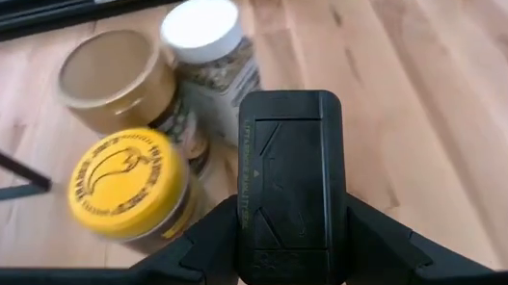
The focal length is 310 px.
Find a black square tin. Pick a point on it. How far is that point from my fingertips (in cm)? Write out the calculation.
Where the fingertips would meet: at (291, 207), depth ≈ 11.0 cm
Black square tin: at (291, 183), depth ≈ 8.8 cm
Ahead = object depth − fingertip depth = 8.8 − 11.0 = -2.2 cm
Right of the fingertips ≈ -0.2 cm
Down from the fingertips ≈ -1.0 cm
Total distance = √(ahead² + right² + down²) = √((-2.2)² + (-0.2)² + (-1.0)²) = 2.4 cm
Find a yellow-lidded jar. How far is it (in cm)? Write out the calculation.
Location: (128, 185)
Edges: (94, 232), (177, 149)
Size in the image = √((177 − 94)² + (232 − 149)²) = 117 px
Physical size ≈ 4.6 cm
Distance = focal length × physical size / size in the image = 310 × 4.6 / 117 = 12.2 cm
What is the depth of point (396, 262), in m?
0.064
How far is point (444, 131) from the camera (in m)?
0.236
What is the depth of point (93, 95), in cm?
15.6
